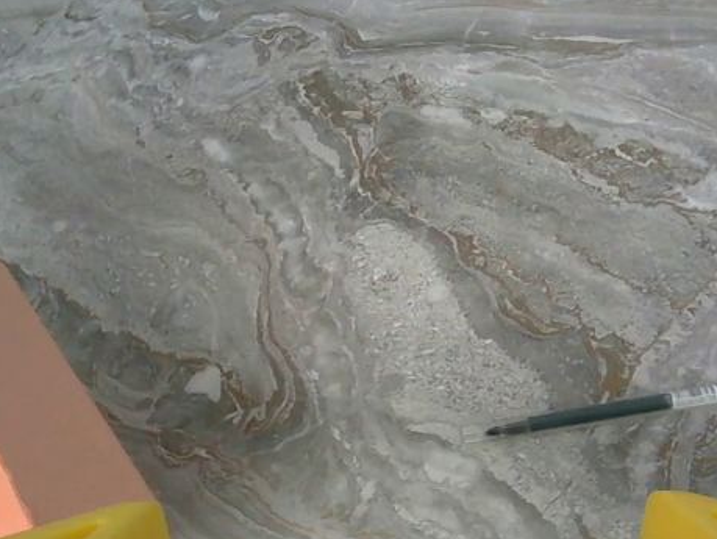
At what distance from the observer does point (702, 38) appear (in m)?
0.38

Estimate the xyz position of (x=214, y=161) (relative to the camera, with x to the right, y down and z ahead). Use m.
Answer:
(-0.096, -0.072, 0.420)

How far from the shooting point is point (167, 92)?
481mm

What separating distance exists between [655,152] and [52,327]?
36.1 cm

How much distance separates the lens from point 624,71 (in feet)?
1.25

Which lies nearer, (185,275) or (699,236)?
(699,236)

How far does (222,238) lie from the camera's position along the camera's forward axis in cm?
37.6

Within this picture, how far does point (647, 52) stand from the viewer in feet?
1.26

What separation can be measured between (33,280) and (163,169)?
0.356 ft

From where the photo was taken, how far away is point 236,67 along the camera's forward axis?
0.48 meters

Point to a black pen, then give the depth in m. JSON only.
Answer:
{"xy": [645, 408], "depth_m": 0.247}

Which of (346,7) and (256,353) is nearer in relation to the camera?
(256,353)

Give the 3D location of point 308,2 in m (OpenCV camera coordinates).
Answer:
(-0.041, -0.221, 0.515)

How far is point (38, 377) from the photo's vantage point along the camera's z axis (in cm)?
21.5

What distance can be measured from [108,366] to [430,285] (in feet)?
0.59

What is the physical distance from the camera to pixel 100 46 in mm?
549

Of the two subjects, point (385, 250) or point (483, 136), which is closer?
point (385, 250)

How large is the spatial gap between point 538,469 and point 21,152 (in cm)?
43.8
